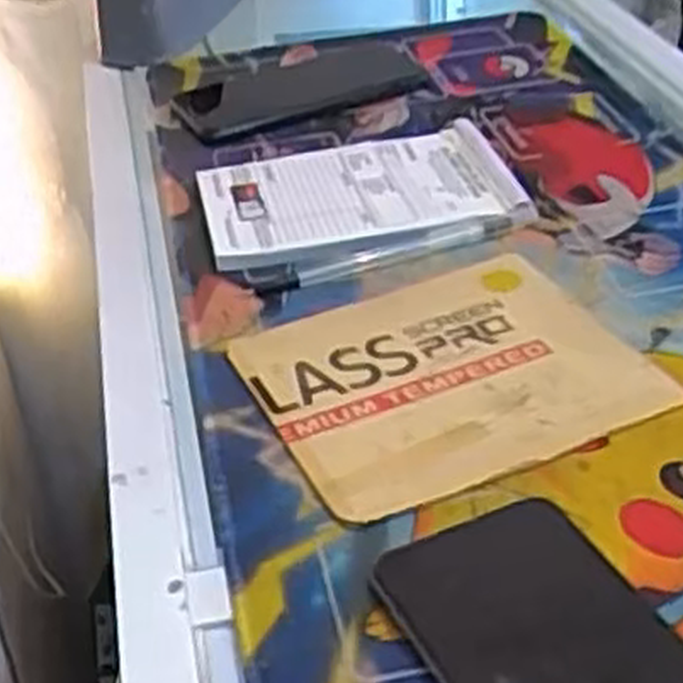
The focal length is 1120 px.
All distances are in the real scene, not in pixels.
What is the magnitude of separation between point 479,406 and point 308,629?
13.0 cm

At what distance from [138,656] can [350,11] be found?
1.01 metres

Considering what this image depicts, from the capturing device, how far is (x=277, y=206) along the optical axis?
1.981 feet

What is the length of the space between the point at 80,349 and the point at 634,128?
83.0cm

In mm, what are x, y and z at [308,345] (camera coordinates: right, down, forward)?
(-15, 2, 509)

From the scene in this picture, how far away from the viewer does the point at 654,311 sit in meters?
0.52

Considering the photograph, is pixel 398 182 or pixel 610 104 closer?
pixel 398 182

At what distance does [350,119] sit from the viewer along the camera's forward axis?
28.06 inches

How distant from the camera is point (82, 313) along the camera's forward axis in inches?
50.36

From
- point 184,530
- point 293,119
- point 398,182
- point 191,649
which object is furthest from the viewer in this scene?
point 293,119

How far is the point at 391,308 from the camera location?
0.53 meters

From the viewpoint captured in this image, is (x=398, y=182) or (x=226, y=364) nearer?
(x=226, y=364)

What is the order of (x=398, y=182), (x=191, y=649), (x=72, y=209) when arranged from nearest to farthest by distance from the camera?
(x=191, y=649) → (x=398, y=182) → (x=72, y=209)

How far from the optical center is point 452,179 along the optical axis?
0.62 m

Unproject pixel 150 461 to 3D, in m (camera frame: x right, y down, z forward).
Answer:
(-0.079, 0.049, 0.459)

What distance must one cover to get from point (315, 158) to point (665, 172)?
0.652 feet

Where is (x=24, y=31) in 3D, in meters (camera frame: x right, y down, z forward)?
(-0.317, -0.310, 1.111)

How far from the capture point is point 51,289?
1267mm

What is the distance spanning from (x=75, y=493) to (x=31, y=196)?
0.43 m

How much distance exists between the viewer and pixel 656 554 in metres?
0.40

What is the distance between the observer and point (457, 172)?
626 mm

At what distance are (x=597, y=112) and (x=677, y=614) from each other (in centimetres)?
41.6

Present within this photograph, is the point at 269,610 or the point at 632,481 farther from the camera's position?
the point at 632,481
